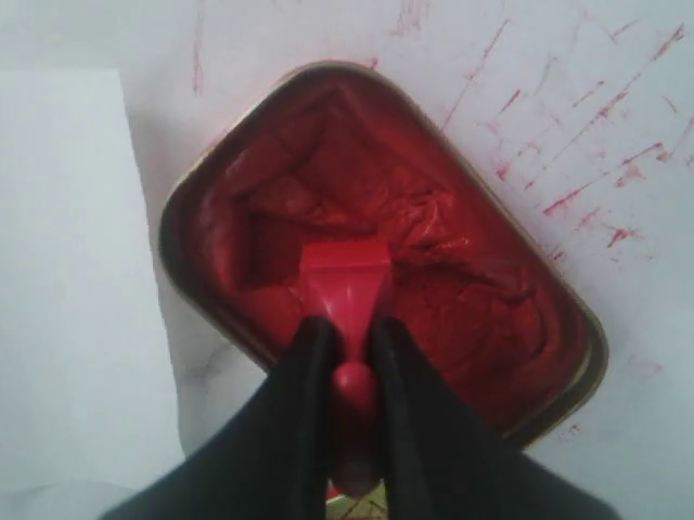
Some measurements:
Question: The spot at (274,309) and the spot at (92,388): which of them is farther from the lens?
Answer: Probably the spot at (92,388).

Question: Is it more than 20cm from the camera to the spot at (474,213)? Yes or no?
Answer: no

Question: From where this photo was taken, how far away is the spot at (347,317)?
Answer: 11.1cm from the camera.

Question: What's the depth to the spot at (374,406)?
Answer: Estimated at 10.3cm.

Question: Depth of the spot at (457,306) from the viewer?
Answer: That's 16.5cm.

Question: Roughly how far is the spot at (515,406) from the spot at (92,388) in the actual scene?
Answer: The distance is about 14.1cm.

